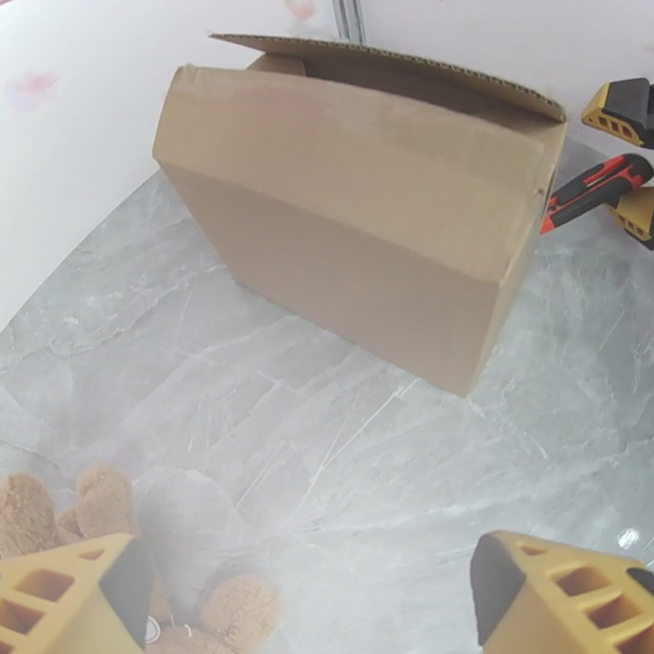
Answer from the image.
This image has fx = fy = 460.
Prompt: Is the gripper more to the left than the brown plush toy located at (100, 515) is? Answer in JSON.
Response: {"value": false}

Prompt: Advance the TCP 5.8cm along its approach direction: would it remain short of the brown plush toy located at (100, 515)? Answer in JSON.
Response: {"value": true}

